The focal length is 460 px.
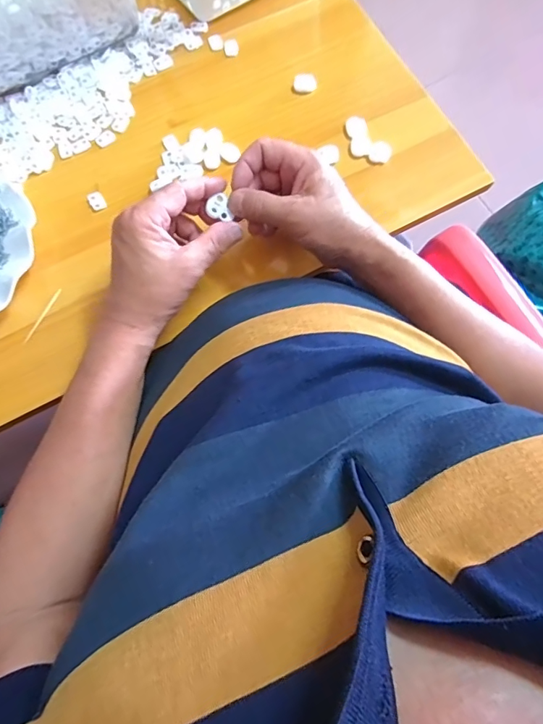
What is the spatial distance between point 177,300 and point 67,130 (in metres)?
0.260

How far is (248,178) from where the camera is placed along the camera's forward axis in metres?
0.383

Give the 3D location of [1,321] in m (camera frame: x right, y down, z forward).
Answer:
(-0.246, -0.037, 0.421)

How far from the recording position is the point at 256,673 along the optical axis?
0.500 feet

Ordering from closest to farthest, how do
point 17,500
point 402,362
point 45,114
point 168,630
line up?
point 168,630 < point 402,362 < point 17,500 < point 45,114

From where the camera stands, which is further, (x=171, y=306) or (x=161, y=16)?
(x=161, y=16)

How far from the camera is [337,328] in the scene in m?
0.313

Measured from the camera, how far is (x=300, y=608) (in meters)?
0.167

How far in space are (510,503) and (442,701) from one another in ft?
0.254

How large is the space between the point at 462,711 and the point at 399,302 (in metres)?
0.301

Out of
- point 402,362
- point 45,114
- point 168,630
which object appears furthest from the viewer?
point 45,114

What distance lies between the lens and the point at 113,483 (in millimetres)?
344

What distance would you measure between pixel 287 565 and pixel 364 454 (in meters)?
0.062

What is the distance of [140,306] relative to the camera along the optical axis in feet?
1.142

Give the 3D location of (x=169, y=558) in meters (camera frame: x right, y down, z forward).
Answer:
(-0.044, 0.084, 0.199)

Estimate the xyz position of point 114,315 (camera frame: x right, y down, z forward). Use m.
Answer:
(-0.118, -0.035, 0.350)

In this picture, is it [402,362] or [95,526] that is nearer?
[402,362]

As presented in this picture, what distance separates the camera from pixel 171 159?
1.516ft

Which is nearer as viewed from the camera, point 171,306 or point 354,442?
point 354,442

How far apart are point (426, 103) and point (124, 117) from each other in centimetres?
31.7

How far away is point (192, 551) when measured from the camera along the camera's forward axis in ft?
0.648

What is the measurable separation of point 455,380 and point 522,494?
11.9 cm

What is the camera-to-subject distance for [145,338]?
35.8 centimetres
